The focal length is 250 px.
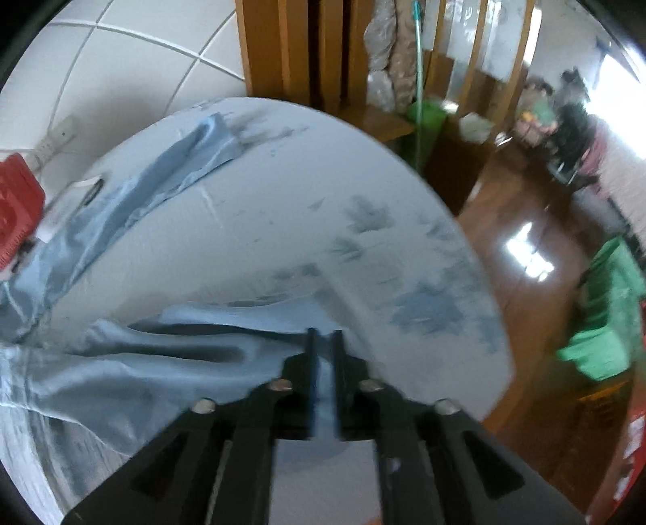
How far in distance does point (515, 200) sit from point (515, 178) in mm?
413

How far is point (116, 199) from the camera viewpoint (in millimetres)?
284

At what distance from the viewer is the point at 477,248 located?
1.202 metres

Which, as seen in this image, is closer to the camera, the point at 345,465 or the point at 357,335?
the point at 345,465

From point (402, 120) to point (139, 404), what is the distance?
3.632 ft

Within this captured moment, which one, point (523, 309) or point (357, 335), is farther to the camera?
point (523, 309)

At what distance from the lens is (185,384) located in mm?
170

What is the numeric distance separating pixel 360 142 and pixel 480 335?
324mm

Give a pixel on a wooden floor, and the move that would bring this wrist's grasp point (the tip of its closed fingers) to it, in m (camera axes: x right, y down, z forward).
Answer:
[525,283], offset (1.179, 0.015, 0.956)

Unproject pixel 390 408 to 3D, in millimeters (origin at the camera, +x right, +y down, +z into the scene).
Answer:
(22, 42, 68)

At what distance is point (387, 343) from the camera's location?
0.652 feet

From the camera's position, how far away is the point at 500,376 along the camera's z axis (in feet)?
0.579

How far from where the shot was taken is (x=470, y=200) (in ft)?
4.589

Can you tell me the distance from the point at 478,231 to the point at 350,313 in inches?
55.96

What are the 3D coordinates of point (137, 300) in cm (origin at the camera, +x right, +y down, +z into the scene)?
(-20.3, 2.8, 21.6)

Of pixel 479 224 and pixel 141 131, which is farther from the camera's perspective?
pixel 479 224

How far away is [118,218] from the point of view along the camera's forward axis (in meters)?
0.274

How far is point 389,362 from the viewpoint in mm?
191
